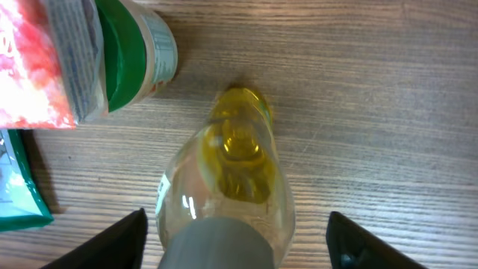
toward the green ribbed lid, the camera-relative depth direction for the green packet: closer
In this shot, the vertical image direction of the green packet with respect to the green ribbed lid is down.
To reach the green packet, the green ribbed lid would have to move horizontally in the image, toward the left.
